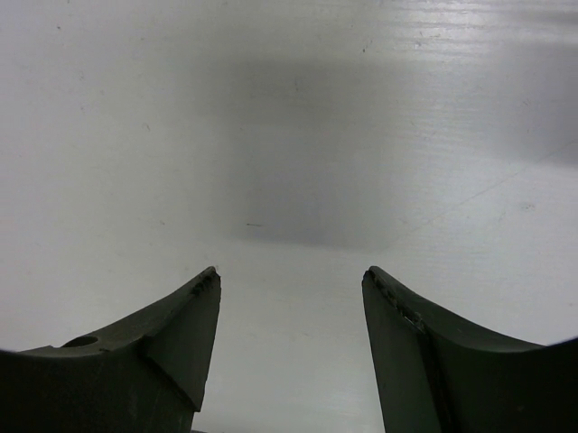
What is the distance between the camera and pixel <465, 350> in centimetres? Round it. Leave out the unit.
6
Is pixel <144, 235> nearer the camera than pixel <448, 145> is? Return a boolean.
false
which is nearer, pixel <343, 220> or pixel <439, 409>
pixel <439, 409>
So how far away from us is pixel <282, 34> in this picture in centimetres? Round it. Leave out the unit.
16
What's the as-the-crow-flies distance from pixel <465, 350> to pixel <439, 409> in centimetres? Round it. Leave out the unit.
2
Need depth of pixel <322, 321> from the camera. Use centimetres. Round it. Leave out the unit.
25
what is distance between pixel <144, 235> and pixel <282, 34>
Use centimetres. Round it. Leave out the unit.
16
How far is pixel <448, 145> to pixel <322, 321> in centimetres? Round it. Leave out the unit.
15
